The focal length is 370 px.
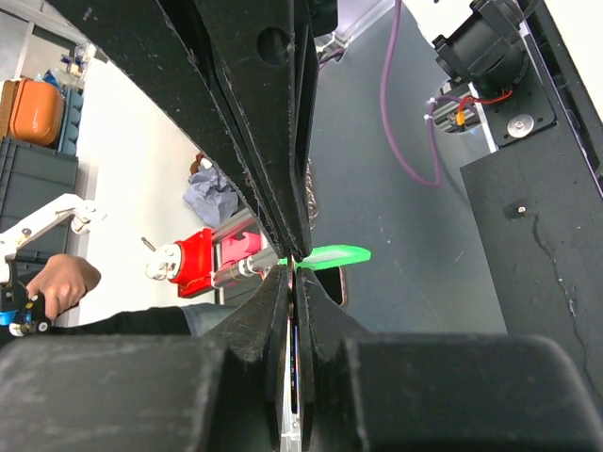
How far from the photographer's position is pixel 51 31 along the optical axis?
8.291 feet

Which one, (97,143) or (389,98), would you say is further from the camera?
(97,143)

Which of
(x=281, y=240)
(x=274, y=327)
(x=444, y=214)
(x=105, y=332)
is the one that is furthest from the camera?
(x=105, y=332)

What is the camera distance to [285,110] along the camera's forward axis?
0.095m

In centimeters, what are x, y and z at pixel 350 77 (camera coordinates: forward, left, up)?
(71.1, -9.9, 28.3)

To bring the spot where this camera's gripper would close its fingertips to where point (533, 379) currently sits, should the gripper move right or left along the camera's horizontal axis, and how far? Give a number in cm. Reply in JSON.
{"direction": "right", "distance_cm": 2.3}

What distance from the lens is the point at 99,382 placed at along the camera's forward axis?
0.031 m

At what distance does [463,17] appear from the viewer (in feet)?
1.248

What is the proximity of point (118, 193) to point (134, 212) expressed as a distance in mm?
143

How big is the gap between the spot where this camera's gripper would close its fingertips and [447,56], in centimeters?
36.2

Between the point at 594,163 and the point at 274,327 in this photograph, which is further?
the point at 594,163

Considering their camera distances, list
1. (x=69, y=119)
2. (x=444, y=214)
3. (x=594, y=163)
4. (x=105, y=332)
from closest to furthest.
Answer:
1. (x=594, y=163)
2. (x=444, y=214)
3. (x=105, y=332)
4. (x=69, y=119)

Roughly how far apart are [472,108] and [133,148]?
7.540ft

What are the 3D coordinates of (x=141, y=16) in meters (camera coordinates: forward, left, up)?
(0.073, 0.031, 0.041)

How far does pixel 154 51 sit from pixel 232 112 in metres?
0.023

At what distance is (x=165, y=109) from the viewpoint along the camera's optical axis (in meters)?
0.092

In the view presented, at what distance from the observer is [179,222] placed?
7.832ft

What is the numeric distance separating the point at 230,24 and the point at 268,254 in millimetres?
700

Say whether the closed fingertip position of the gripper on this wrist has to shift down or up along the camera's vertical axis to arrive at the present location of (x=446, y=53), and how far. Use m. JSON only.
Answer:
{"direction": "up", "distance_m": 0.205}

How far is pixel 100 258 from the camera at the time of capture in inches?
75.63

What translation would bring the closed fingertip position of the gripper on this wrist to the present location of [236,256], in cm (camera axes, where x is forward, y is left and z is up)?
(72.8, 14.5, -5.6)

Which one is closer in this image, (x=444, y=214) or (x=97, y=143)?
(x=444, y=214)

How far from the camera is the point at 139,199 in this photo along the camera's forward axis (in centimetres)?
226.8

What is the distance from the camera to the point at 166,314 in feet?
3.300

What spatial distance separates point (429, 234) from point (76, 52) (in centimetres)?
293.2

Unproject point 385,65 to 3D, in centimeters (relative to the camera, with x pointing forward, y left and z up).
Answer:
(64.2, -15.0, 27.7)

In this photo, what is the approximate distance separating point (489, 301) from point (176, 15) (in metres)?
0.480
